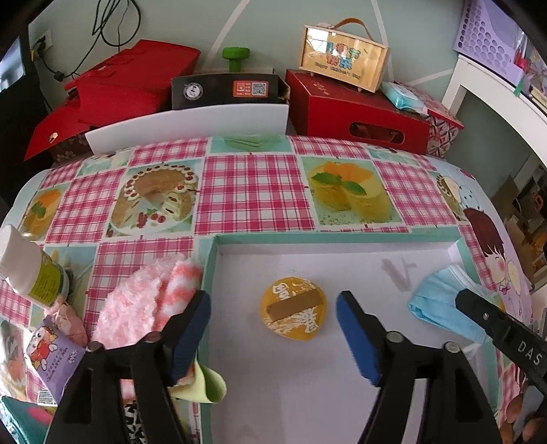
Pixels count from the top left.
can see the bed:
no
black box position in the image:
(227, 90)
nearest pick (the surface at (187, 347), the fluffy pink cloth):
the surface at (187, 347)
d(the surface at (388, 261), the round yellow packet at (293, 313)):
12 cm
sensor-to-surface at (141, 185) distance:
24 cm
